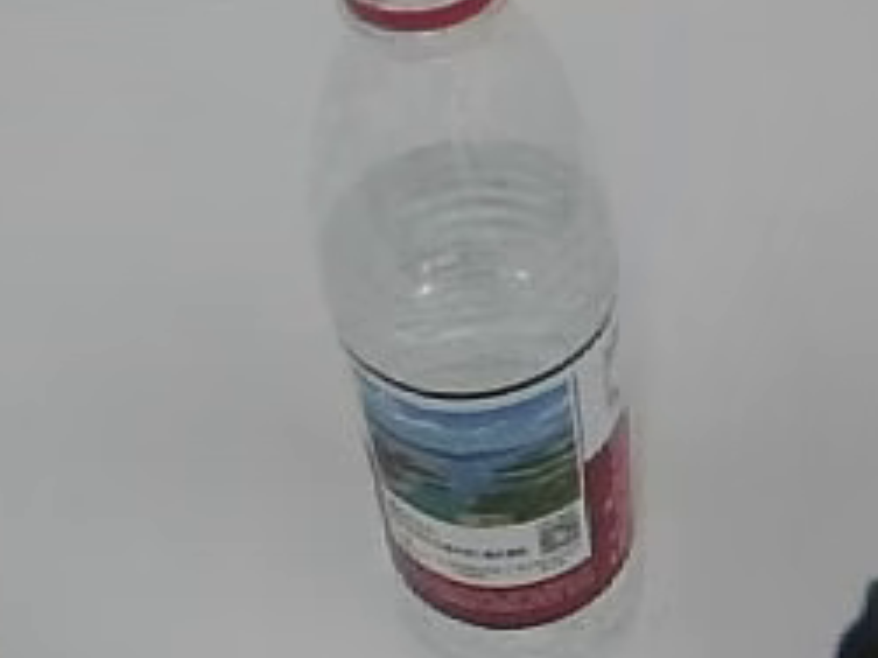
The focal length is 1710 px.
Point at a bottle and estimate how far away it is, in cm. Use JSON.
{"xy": [470, 264], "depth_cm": 34.1}
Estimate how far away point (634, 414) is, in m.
0.495
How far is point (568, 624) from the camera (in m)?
0.417
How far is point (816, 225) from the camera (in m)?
0.537
